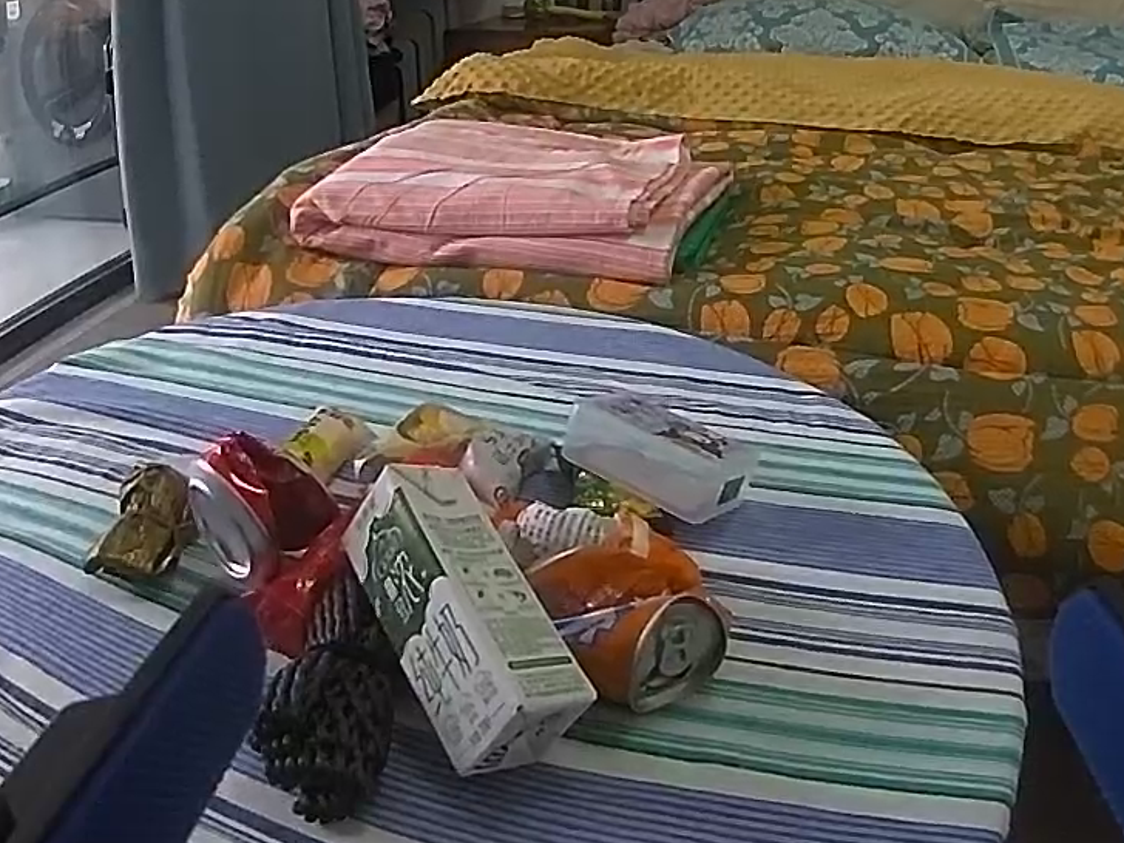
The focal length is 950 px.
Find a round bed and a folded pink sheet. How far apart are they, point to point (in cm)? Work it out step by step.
Round bed: at (1118, 323), depth ~ 70.4 cm
Folded pink sheet: at (501, 199), depth ~ 78.8 cm
Offset across the image ~ 51.5 cm
Depth offset = 78.8 - 70.4 = 8.4 cm
Total distance = sqrt(offset across the image**2 + depth offset**2) = sqrt(51.5**2 + 8.4**2) = 52.2 cm
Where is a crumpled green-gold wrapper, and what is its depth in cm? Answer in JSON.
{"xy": [141, 524], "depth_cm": 42.3}
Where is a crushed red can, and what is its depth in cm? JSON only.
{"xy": [253, 508], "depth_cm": 37.2}
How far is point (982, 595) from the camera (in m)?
0.438
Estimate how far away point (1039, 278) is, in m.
0.794
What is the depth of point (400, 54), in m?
2.411
